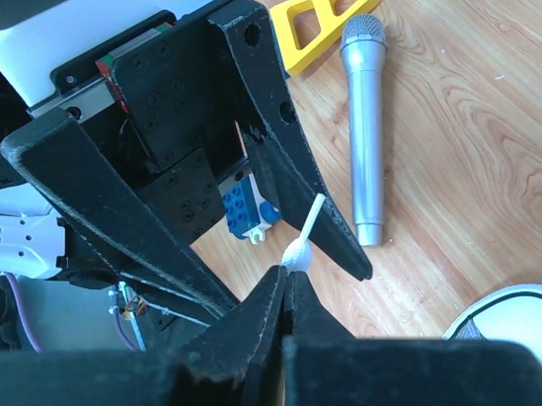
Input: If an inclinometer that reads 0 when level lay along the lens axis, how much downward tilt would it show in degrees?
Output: 49
